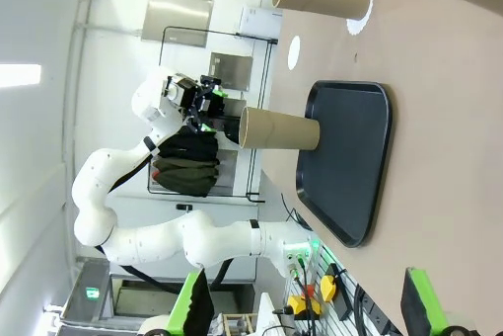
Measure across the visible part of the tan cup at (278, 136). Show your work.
Real size ≈ 7.2 cm
Edges: (278, 149), (280, 113)
Size in pixels = √((280 - 278)² + (149 - 113)²) = 36 px
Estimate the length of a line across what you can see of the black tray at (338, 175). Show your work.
Real size ≈ 26.4 cm
Edges: (330, 229), (354, 82)
Size in pixels = √((354 - 330)² + (229 - 82)²) = 149 px
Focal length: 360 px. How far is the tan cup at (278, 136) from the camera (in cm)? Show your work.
Depth = focal length · real size / size in pixels = 360 · 7.2 / 36 = 72.0 cm
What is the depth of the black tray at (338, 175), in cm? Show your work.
Depth = focal length · real size / size in pixels = 360 · 26.4 / 149 = 63.8 cm
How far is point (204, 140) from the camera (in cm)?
405.0
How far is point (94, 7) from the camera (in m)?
3.441
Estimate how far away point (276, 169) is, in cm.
103.3
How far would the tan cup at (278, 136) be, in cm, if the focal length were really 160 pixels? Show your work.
Depth = focal length · real size / size in pixels = 160 · 7.2 / 36 = 32.0 cm
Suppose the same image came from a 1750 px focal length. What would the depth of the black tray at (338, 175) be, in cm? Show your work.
Depth = focal length · real size / size in pixels = 1750 · 26.4 / 149 = 310.1 cm
